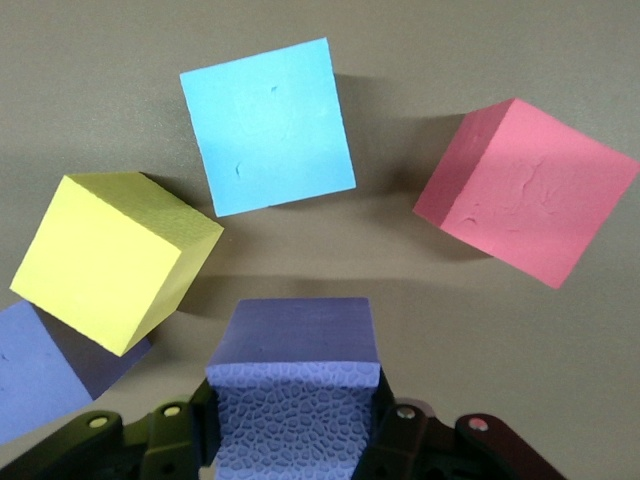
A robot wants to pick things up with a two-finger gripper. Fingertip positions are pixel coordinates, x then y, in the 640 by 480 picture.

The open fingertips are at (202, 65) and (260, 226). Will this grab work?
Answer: Yes

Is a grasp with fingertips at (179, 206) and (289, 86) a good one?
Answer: No

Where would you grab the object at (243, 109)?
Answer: [[198, 155], [364, 116]]

